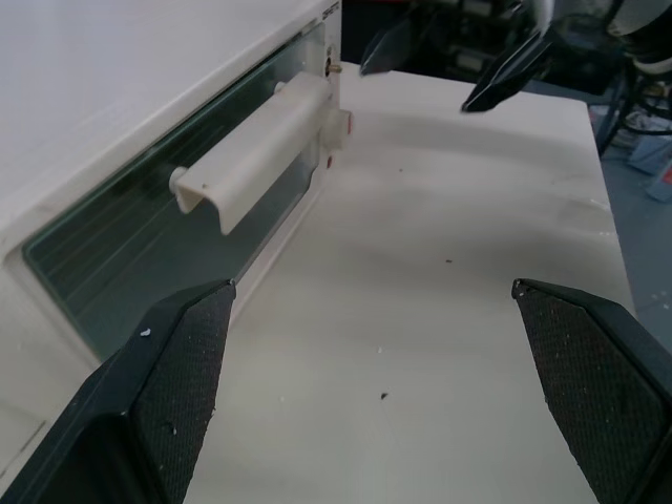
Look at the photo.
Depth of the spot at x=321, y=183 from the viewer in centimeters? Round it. 39
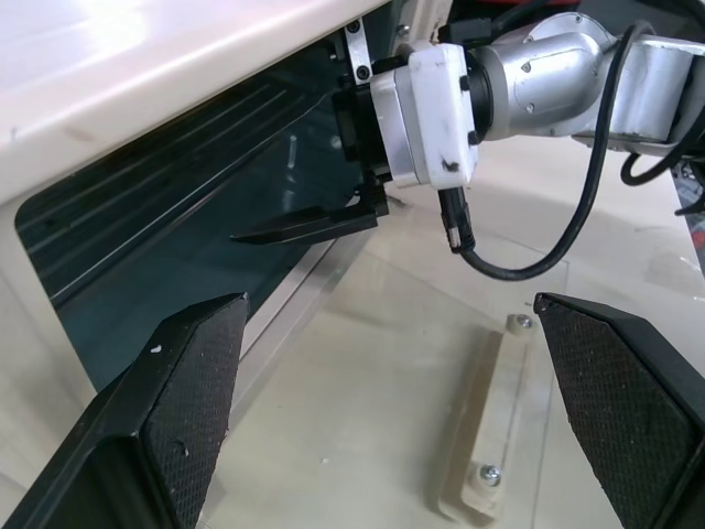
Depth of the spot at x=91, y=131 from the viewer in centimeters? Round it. 8
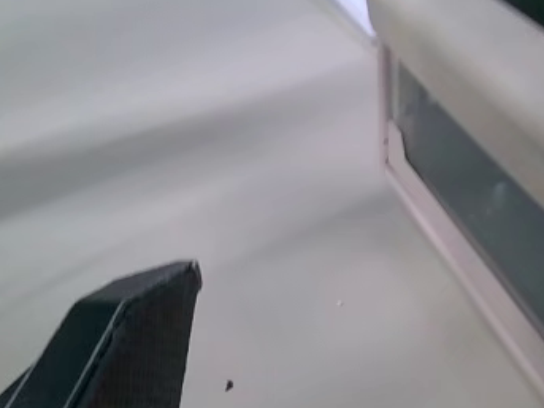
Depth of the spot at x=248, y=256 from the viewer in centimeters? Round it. 35
